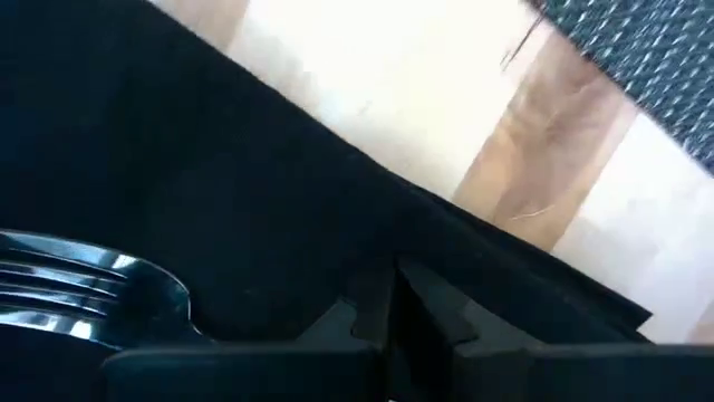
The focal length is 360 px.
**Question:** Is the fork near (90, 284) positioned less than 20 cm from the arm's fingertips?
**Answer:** yes

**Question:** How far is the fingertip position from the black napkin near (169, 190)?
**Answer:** 66 mm

